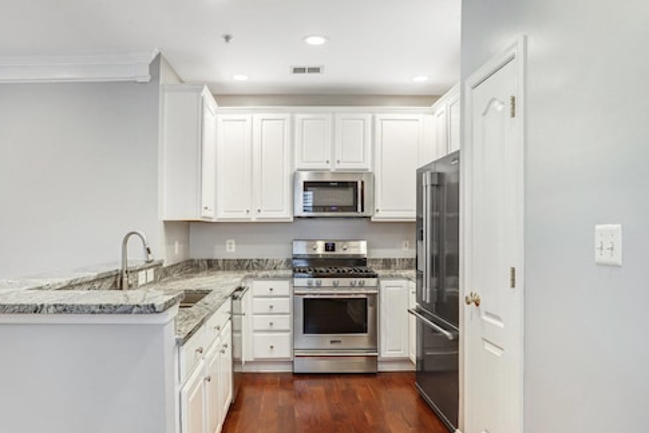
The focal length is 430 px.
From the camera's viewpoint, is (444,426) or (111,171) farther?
(111,171)

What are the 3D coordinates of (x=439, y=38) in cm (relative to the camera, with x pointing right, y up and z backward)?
(81, 127, -318)

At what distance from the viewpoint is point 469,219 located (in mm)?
2355

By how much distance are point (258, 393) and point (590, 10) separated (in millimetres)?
3044

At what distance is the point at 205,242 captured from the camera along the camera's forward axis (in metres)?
4.28

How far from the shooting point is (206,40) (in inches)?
120

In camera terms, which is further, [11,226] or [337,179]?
[337,179]

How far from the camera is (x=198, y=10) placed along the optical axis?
104 inches

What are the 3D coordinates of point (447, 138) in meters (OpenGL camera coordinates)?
(1.02, 0.65, -3.71)

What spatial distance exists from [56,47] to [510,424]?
368 centimetres

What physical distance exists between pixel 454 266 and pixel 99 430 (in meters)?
1.97

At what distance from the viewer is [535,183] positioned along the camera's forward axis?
176 centimetres

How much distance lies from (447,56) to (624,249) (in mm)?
2600

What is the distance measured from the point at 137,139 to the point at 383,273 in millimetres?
2428

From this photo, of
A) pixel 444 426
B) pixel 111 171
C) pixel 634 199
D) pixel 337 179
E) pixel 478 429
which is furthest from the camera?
pixel 337 179

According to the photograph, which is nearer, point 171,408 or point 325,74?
point 171,408

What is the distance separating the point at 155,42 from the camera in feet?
10.0

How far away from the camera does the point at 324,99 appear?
4391 millimetres

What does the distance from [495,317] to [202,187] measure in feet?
7.69

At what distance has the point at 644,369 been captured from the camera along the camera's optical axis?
3.94 ft

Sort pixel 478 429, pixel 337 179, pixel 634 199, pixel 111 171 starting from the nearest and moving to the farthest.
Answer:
1. pixel 634 199
2. pixel 478 429
3. pixel 111 171
4. pixel 337 179

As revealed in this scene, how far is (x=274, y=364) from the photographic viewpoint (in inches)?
150

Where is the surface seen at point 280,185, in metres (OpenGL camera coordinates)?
(-0.43, 0.29, -4.03)
